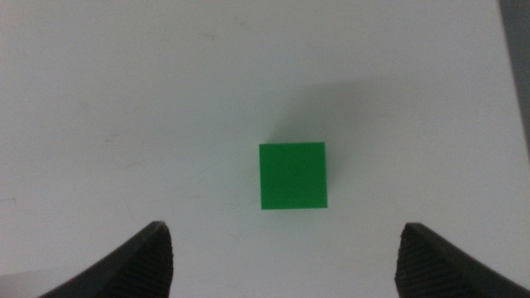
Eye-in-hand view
With respect to the gripper tips, the lateral displacement of the green cube at (291, 175) is 1.2 centimetres right.
The scene depth at the green cube at (291, 175) is 26.6 centimetres.
